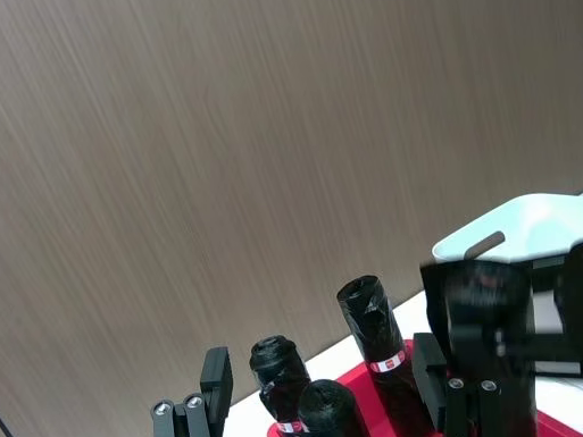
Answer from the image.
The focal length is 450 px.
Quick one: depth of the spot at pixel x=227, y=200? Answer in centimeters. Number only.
53.8
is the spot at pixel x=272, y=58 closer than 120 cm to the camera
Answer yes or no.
yes
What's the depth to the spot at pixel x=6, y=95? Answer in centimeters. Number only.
43.3
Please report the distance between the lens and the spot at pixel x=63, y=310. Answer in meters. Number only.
0.481
